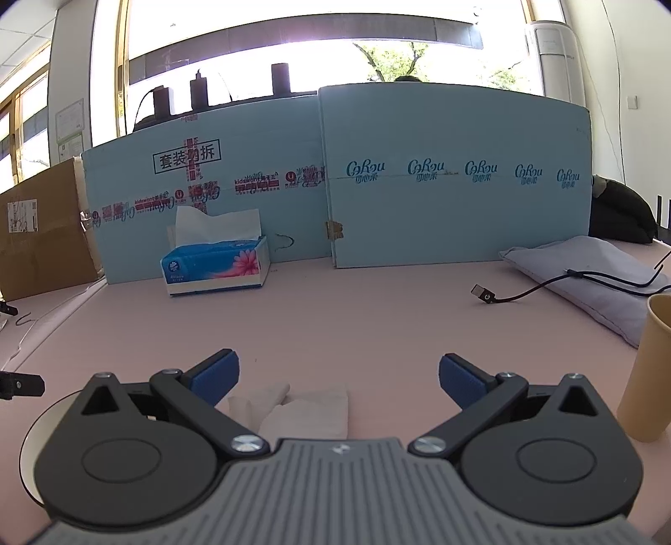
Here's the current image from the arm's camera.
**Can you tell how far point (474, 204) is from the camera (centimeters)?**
42.8cm

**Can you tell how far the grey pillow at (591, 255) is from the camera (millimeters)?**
343mm

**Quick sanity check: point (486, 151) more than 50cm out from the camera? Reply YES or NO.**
NO

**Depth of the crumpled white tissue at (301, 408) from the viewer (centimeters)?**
21.1cm

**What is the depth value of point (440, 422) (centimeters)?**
19.6cm

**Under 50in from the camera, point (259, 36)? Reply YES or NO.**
NO

